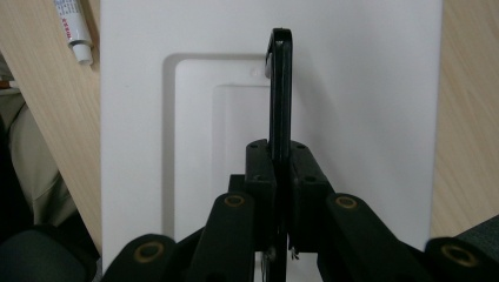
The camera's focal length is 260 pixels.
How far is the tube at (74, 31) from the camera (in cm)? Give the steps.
Physical span ≈ 2.0 cm
Edge pixels: (66, 34), (87, 27)
Span in the image = sqrt((87 - 66)^2 + (34 - 27)^2) = 22 px
Depth = focal length * physical span / span in the image = 260 * 2.0 / 22 = 23.6 cm
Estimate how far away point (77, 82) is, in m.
0.264
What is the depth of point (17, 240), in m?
0.233
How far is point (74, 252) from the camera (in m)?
0.245
